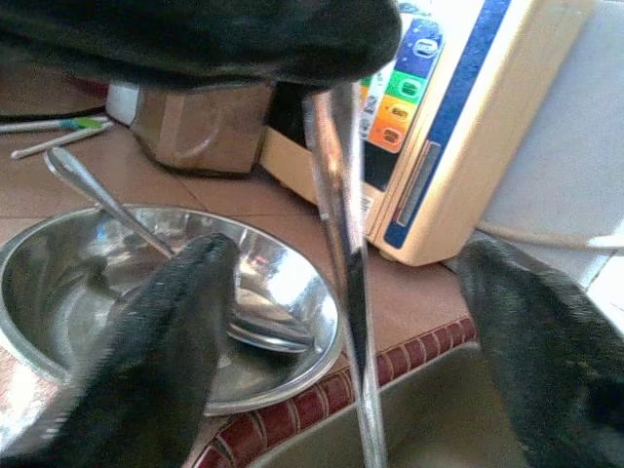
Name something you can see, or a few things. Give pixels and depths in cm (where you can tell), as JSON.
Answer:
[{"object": "thin steel utensil", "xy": [337, 195]}, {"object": "spoon", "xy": [98, 195]}, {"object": "steel bowl", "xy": [58, 263], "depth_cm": 19.3}]

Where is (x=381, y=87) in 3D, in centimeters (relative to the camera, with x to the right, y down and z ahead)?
(5.8, -11.7, 31.7)

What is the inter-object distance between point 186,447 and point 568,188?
0.415 meters

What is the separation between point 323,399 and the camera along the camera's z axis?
0.199m

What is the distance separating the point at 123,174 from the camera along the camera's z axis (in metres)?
0.349

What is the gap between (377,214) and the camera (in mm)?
327

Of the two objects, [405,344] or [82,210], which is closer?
[82,210]

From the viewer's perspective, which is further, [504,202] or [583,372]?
[504,202]

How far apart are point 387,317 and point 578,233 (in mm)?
229

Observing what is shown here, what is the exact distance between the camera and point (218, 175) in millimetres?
415

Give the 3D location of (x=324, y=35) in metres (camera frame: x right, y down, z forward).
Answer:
(0.002, -0.031, 0.062)

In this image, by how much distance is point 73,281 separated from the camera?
198 mm

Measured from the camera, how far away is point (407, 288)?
1.074 feet

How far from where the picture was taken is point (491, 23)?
0.259 meters

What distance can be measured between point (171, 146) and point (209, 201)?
0.067 m

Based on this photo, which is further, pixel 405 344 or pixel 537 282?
pixel 405 344

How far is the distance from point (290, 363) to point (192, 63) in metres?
0.175

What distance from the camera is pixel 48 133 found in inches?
14.68
